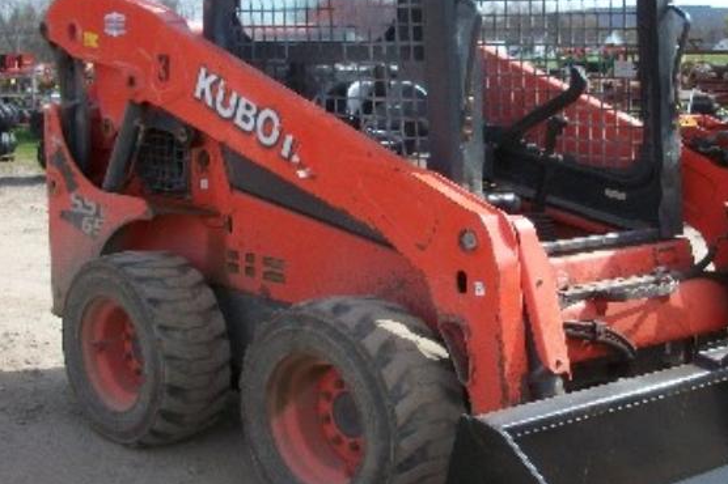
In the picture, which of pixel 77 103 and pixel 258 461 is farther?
pixel 77 103

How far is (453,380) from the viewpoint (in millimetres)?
4698

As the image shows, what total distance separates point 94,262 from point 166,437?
32.6 inches

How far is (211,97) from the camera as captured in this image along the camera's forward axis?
5625 mm

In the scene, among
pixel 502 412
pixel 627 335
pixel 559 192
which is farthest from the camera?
pixel 559 192

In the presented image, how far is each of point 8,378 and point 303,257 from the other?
252cm

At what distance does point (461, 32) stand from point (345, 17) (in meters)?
0.67

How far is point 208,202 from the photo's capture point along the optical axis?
607 centimetres

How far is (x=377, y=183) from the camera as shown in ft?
16.2

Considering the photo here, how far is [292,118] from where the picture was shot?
17.2 ft

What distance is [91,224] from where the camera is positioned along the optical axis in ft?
21.4

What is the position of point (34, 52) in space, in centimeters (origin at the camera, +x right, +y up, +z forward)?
(-981, 564, 4302)

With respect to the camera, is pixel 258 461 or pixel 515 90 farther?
pixel 515 90

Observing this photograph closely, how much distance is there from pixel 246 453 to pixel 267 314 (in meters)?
0.64

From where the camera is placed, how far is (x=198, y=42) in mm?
5698

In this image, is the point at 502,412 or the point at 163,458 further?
the point at 163,458

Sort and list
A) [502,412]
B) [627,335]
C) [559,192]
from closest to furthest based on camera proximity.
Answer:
[502,412]
[627,335]
[559,192]

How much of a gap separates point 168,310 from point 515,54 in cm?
182

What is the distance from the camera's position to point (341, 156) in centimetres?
507

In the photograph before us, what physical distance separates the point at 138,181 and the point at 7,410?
130cm

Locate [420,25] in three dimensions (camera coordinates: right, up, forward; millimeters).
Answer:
(210, 790, 5127)

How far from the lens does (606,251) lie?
5335 millimetres

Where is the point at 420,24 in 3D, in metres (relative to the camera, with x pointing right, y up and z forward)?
(0.21, 0.79, 5.13)
